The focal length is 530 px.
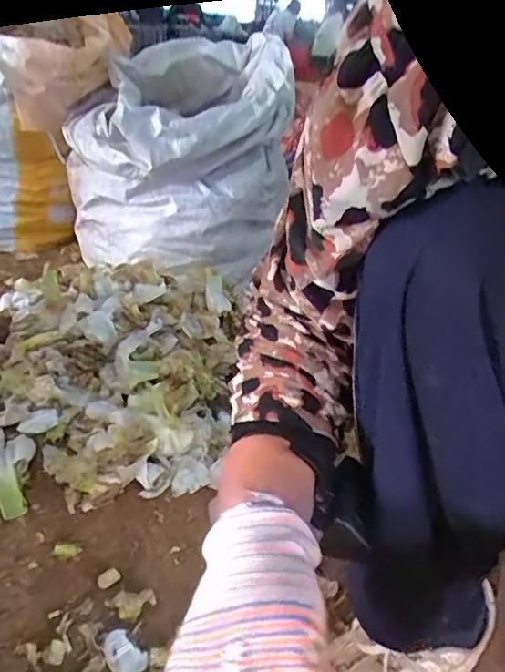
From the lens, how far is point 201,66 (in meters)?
1.126

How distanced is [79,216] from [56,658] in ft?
2.566

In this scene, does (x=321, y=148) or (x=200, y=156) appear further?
(x=200, y=156)

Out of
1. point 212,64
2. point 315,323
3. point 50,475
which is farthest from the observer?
point 212,64

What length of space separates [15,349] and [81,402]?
0.413ft

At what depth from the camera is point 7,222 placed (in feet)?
3.706

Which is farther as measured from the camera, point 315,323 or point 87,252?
point 87,252

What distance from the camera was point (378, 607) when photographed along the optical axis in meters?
0.332

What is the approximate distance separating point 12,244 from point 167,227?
1.395 ft

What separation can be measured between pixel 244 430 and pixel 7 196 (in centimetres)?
96.5

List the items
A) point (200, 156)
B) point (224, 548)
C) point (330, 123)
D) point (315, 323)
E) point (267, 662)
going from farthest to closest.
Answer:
point (200, 156), point (315, 323), point (224, 548), point (330, 123), point (267, 662)

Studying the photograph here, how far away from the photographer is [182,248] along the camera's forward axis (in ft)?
3.058

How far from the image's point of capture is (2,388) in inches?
28.30

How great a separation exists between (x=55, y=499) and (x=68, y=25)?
90.2 cm

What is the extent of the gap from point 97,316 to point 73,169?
37.7 cm

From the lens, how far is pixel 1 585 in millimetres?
534

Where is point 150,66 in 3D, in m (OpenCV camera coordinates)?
(-0.193, -0.512, 1.003)

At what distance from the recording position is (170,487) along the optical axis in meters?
0.657

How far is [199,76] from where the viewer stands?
1119mm

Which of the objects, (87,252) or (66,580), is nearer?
(66,580)

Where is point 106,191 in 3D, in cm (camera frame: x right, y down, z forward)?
(-26.3, -26.0, 94.9)

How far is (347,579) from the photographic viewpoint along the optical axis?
1.051 feet

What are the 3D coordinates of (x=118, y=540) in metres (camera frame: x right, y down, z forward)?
(-0.150, 0.231, 0.595)
